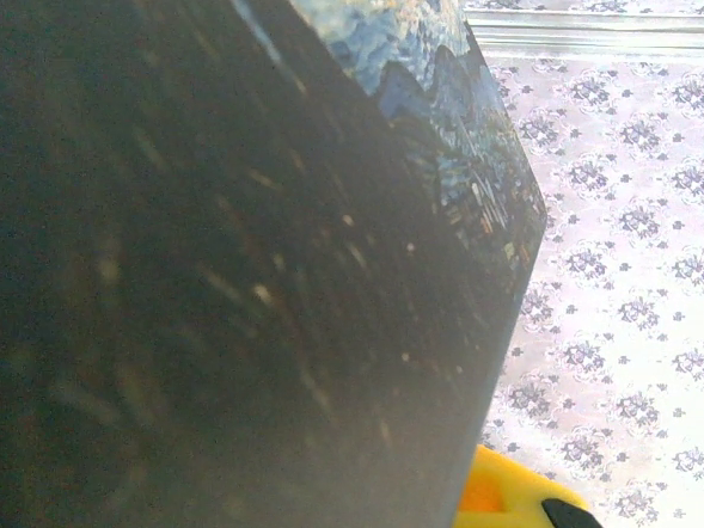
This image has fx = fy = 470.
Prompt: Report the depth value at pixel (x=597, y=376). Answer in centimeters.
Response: 56.4 cm

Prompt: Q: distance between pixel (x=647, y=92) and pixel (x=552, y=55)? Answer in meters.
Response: 0.133 m

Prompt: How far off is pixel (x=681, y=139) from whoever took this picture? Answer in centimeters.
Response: 59.4 cm

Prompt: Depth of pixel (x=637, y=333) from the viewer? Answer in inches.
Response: 22.3 in

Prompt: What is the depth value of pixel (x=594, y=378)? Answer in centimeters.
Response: 56.4 cm

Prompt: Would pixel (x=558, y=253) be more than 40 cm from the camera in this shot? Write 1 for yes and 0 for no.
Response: 1

